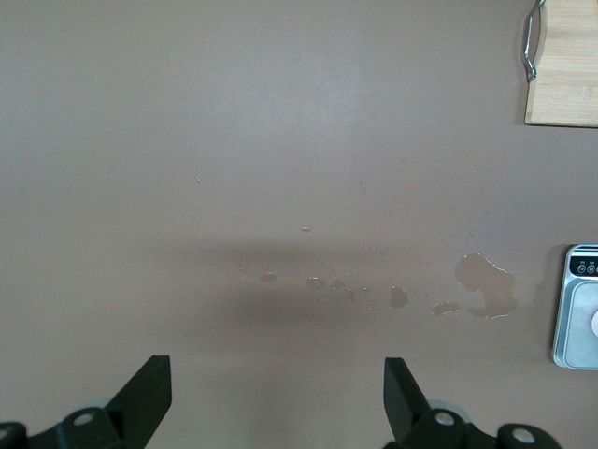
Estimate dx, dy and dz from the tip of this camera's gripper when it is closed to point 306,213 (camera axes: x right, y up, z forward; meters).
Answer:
(0.017, 0.085, 0.390)

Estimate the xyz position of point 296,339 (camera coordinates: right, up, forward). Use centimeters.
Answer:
(-0.9, -18.0, 59.0)

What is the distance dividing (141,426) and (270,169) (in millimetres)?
447

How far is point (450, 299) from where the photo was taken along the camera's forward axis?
0.579 metres

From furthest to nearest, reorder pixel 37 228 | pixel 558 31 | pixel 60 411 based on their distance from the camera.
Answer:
pixel 60 411 → pixel 37 228 → pixel 558 31

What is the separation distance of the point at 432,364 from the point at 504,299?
157mm

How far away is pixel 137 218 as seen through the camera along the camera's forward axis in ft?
1.816

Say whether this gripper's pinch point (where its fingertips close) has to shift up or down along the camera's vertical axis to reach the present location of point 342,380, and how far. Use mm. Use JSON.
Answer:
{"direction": "down", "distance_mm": 191}

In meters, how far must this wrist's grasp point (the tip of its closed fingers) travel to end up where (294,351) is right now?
0.451

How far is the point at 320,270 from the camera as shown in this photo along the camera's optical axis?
57.0cm

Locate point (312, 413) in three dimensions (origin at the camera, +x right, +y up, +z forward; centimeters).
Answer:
(1.8, -31.6, 61.4)

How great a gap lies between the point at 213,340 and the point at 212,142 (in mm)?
315

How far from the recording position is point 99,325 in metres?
0.584

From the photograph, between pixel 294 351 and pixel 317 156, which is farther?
pixel 294 351

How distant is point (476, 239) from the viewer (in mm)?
562

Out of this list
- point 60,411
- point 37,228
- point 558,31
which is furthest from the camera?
point 60,411

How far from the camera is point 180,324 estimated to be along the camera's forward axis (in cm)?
58.4

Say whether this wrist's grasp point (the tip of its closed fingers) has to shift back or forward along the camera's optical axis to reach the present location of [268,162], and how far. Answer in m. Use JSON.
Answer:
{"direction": "forward", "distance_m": 0.376}

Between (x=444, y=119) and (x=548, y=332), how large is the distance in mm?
389

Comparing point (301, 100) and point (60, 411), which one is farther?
point (60, 411)

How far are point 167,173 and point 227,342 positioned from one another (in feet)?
0.935

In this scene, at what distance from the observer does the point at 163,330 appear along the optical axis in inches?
23.08

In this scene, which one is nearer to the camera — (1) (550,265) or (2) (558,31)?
(2) (558,31)

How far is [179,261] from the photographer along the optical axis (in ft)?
1.857

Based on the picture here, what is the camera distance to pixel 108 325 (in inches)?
22.99

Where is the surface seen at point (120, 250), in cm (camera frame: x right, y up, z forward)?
(-28.4, -3.4, 56.2)

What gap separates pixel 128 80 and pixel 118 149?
0.325ft
